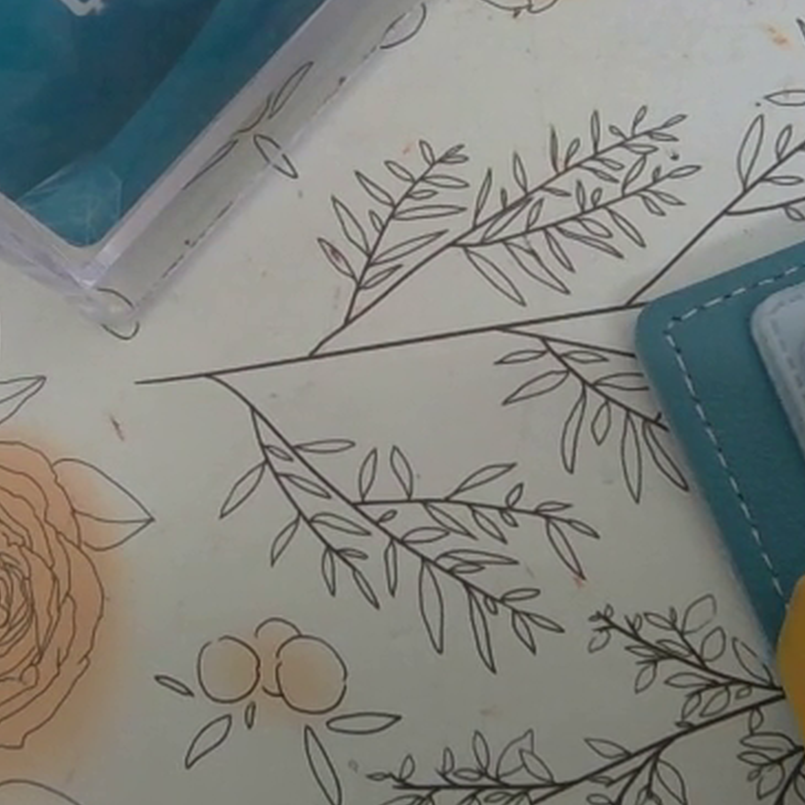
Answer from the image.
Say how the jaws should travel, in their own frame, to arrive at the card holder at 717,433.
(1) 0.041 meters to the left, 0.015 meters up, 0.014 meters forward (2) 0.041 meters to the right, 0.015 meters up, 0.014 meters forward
2
